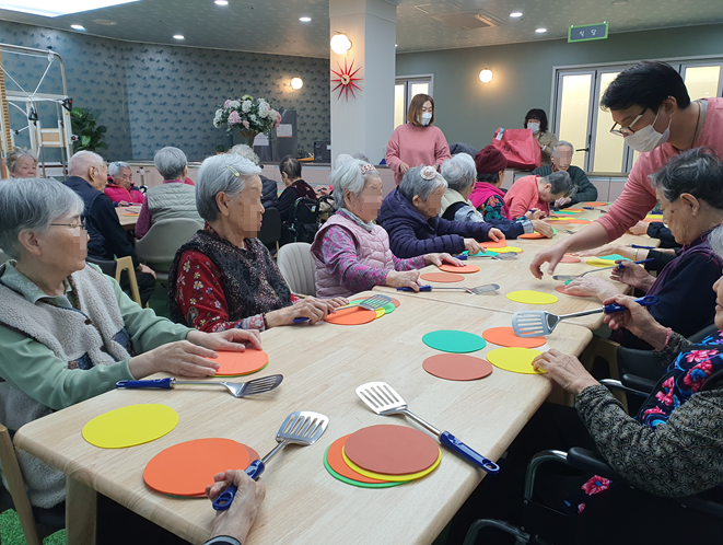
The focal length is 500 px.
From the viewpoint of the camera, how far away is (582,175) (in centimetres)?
498

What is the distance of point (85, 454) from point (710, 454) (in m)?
1.11

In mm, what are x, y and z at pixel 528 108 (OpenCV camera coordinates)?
(3048, -2978, 9172)

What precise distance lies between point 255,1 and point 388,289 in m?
6.05

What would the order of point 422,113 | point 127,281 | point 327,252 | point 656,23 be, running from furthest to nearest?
point 656,23, point 422,113, point 127,281, point 327,252

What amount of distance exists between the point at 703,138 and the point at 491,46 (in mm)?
8288

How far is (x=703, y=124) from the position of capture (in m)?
1.88

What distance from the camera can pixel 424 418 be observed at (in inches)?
39.5

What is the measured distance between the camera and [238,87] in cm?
1035

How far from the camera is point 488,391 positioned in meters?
1.13

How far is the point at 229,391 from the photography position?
1.11 m

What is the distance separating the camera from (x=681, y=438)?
0.93 meters

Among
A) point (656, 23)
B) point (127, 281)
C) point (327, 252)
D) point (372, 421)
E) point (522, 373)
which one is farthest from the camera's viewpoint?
point (656, 23)

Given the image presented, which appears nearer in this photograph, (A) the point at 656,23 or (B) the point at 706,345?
(B) the point at 706,345

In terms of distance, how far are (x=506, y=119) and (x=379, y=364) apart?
9.14 meters

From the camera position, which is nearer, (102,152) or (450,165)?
(450,165)

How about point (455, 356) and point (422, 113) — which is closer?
point (455, 356)

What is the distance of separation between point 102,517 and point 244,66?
10.5 meters

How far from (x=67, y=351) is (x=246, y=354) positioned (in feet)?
1.47

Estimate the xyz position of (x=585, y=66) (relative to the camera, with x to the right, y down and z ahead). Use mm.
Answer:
(3819, -3512, 8578)

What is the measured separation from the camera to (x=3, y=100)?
4.30 meters

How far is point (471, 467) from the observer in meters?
0.84

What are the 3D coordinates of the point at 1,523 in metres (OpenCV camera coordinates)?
(-1.20, 0.84, 1.68)
